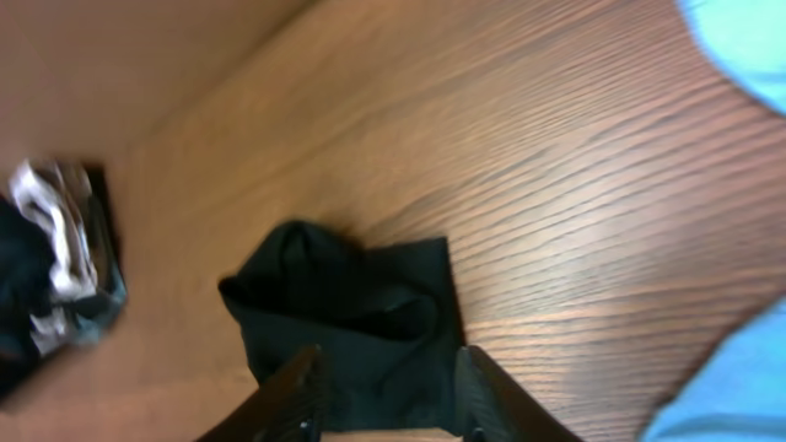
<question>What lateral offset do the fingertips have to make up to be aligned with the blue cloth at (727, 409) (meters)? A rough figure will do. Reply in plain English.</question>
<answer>Roughly 0.21 m to the right for the blue cloth at (727, 409).</answer>
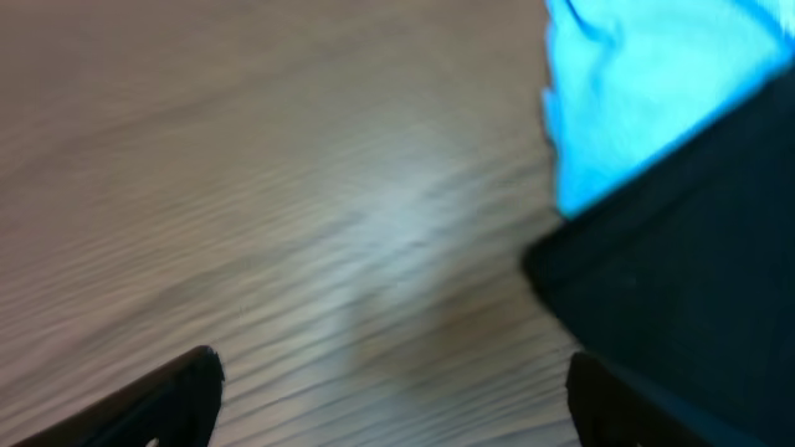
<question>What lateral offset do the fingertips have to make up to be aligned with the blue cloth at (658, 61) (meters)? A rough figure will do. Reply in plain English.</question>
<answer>Roughly 0.12 m to the right for the blue cloth at (658, 61).</answer>
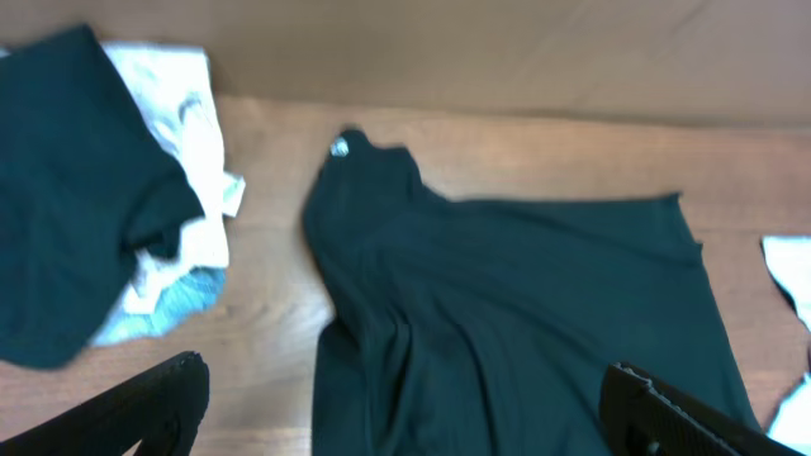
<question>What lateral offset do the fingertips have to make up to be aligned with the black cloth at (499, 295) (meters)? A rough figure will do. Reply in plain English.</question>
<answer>Roughly 0.11 m to the right for the black cloth at (499, 295).</answer>
